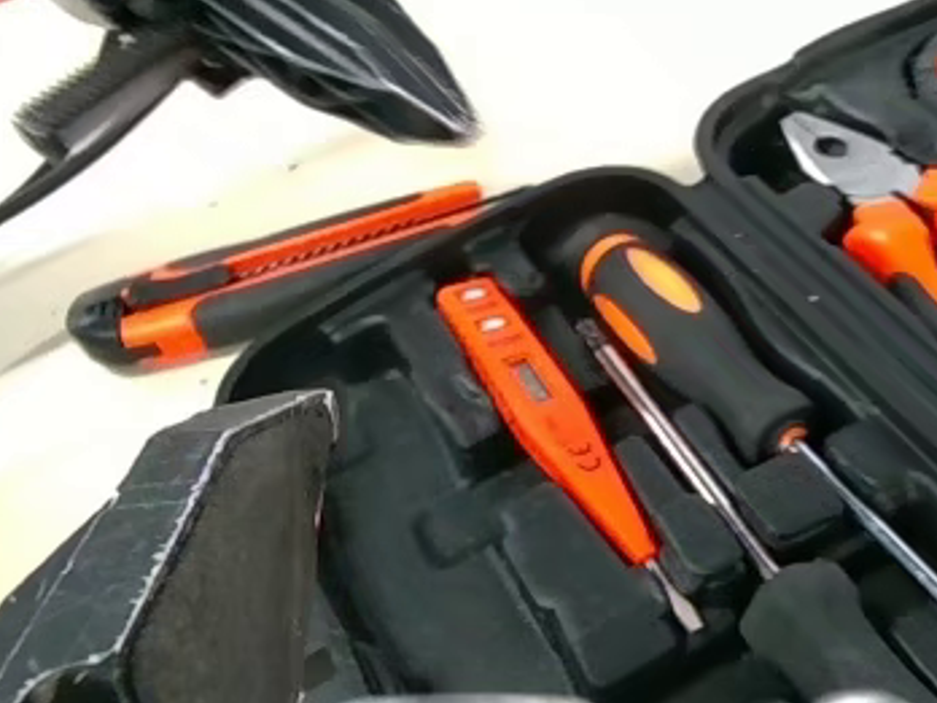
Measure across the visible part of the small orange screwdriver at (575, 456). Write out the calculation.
Actual span ≈ 1.6 cm
Edges: (547, 474), (604, 438)
Apparent span = sqrt((604 - 547)^2 + (474 - 438)^2) = 67 px
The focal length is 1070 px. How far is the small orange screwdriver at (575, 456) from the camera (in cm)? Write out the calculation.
Depth = focal length * actual span / apparent span = 1070 * 1.6 / 67 = 25.6 cm
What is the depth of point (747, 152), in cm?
31.1
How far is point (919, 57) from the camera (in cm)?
30.7
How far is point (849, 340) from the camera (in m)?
0.241
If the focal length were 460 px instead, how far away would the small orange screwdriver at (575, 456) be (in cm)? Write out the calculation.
Depth = focal length * actual span / apparent span = 460 * 1.6 / 67 = 11.0 cm
